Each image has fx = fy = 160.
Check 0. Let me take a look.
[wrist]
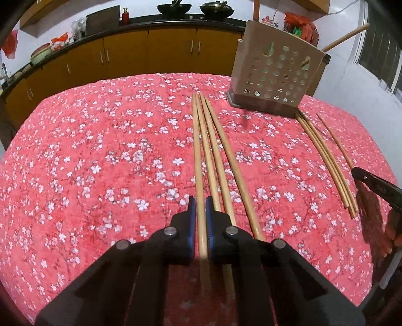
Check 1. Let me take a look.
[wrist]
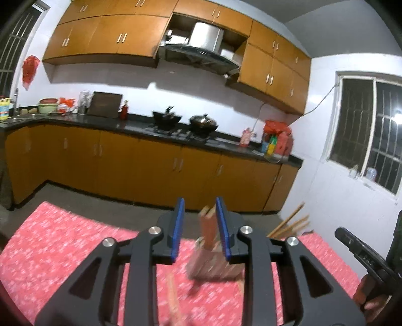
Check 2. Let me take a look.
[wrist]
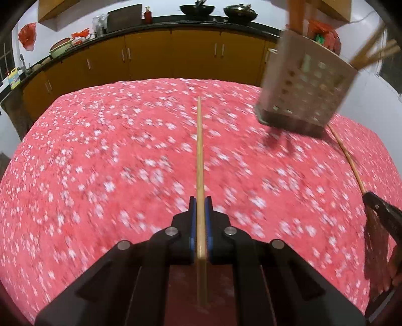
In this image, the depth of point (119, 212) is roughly 120 mm.
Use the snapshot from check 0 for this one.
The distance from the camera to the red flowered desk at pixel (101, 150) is 153 mm.
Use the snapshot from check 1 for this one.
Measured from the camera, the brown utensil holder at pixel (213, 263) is 271 mm away.
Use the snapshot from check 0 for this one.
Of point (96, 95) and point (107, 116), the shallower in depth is point (107, 116).
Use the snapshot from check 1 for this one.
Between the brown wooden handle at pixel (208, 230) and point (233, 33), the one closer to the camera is the brown wooden handle at pixel (208, 230).
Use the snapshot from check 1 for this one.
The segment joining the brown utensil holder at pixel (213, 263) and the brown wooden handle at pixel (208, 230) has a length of 135 mm.
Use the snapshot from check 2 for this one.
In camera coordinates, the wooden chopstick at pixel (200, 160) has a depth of 145 mm.
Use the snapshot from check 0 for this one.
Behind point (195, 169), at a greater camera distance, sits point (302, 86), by 41 mm.
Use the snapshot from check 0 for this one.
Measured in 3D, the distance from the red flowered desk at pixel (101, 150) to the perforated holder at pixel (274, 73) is 253 mm.
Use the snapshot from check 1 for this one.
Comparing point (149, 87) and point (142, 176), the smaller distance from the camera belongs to point (142, 176).
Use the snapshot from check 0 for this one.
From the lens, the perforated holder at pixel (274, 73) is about 177 mm away.
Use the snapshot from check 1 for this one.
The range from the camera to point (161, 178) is 1387 mm.
